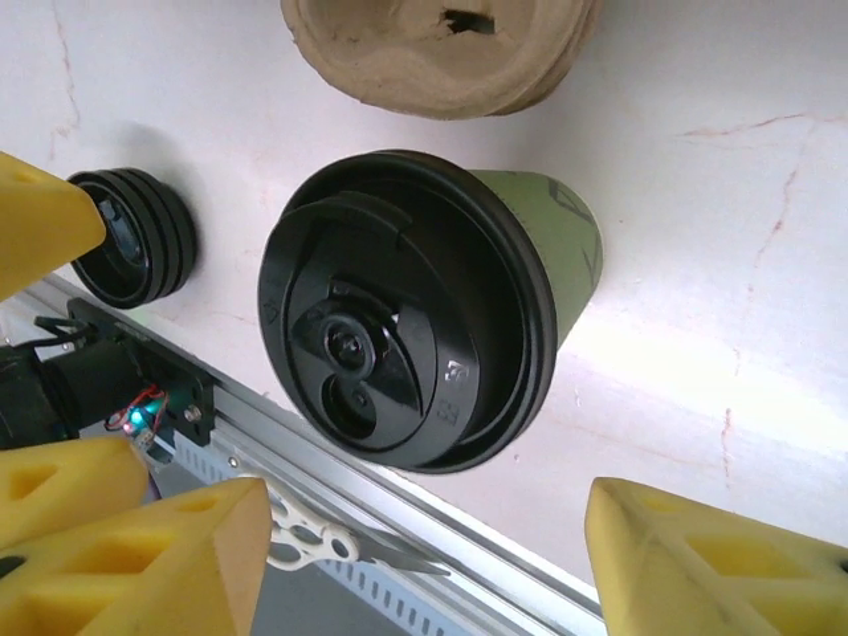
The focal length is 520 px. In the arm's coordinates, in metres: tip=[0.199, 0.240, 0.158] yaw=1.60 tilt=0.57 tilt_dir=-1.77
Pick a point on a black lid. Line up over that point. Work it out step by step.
Black lid: pixel (407, 318)
Going straight down, the gripper lands at: (511, 415)
Offset right in the image ≈ -0.022 m
Offset up in the image ≈ 0.023 m
Image right, in the arm's axes = (cos(yaw), sin(yaw)) = (cos(1.60), sin(1.60)) = (-0.029, 1.000)
Image up, in the arm's axes = (-sin(yaw), cos(yaw)) = (-1.000, -0.029)
Move = offset right × image right + offset up × image up = -0.022 × (-0.029, 1.000) + 0.023 × (-1.000, -0.029) = (-0.022, -0.023) m
New position = tip + move = (0.199, 0.240) + (-0.022, -0.023) = (0.177, 0.217) m
Distance to move = √((-0.022)² + (-0.023)²) = 0.032 m
Lined up to begin with (within 0.02 m)? 0.032 ≥ 0.02, so no
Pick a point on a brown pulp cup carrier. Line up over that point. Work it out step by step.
Brown pulp cup carrier: pixel (475, 58)
Going straight down, the gripper lands at: (511, 415)
Offset right in the image ≈ -0.043 m
Offset up in the image ≈ 0.084 m
Image right, in the arm's axes = (cos(yaw), sin(yaw)) = (cos(1.60), sin(1.60)) = (-0.029, 1.000)
Image up, in the arm's axes = (-sin(yaw), cos(yaw)) = (-1.000, -0.029)
Move = offset right × image right + offset up × image up = -0.043 × (-0.029, 1.000) + 0.084 × (-1.000, -0.029) = (-0.083, -0.045) m
New position = tip + move = (0.199, 0.240) + (-0.083, -0.045) = (0.116, 0.195) m
Distance to move = √((-0.083)² + (-0.045)²) = 0.094 m
Lined up to begin with (within 0.02 m)? 0.094 ≥ 0.02, so no
